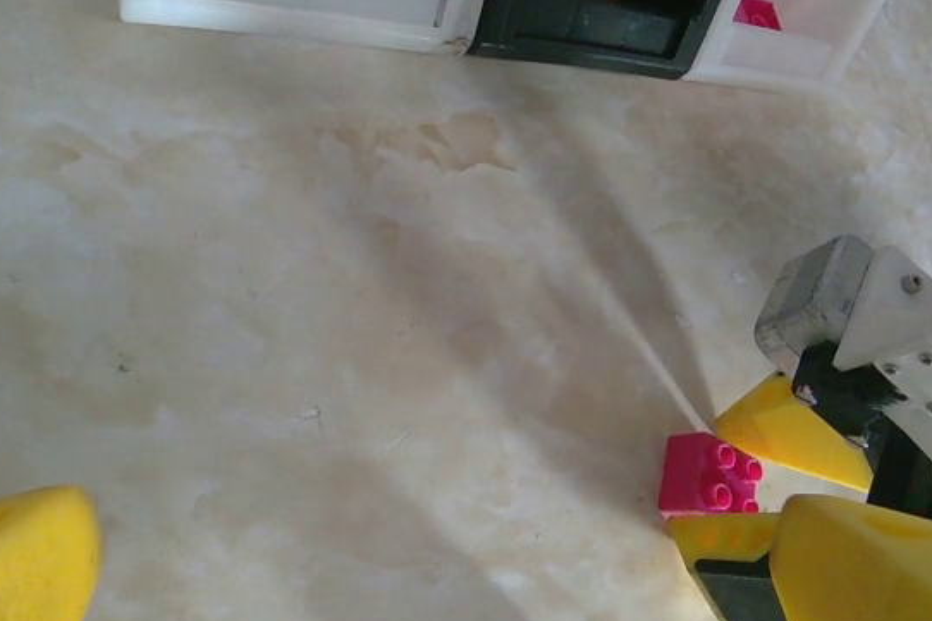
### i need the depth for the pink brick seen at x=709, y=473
The distance from the camera to the pink brick seen at x=709, y=473 is 26.0 centimeters.

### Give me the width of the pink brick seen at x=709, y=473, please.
The true width of the pink brick seen at x=709, y=473 is 3.9 centimeters.

